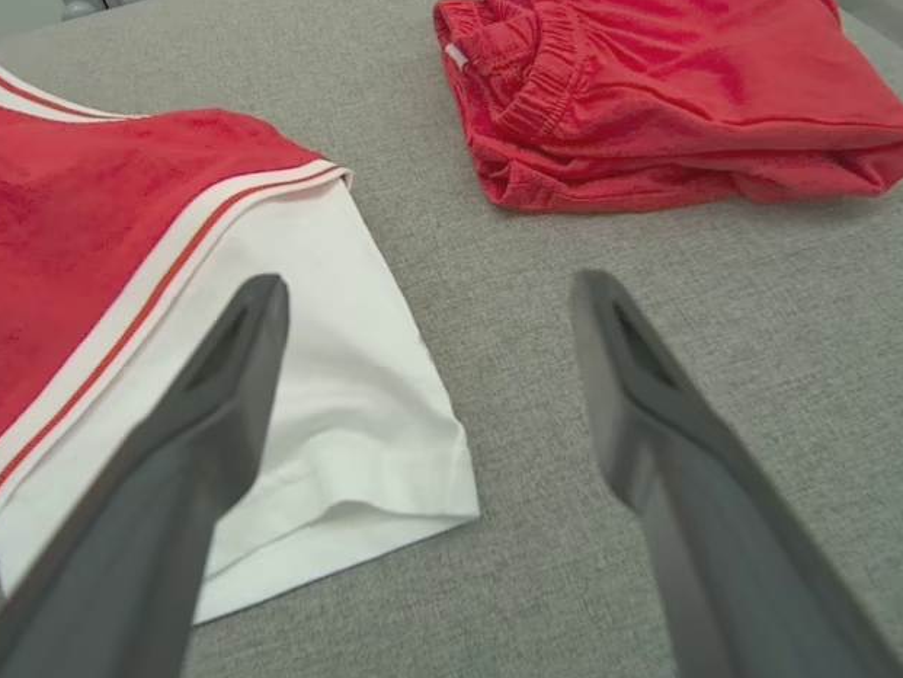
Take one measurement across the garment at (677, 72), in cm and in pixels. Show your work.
Actual size ~ 16.2 cm
Endpoints: (445, 72), (874, 72)
Size in the image = 874 - 445 = 429 px
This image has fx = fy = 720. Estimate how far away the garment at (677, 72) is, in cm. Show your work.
Distance = focal length * actual size / size in the image = 720 * 16.2 / 429 = 27.2 cm
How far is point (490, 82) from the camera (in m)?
0.27
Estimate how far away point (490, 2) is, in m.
0.31
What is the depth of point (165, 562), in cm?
6.8
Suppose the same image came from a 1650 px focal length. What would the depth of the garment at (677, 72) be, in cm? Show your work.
Distance = focal length * actual size / size in the image = 1650 * 16.2 / 429 = 62.3 cm
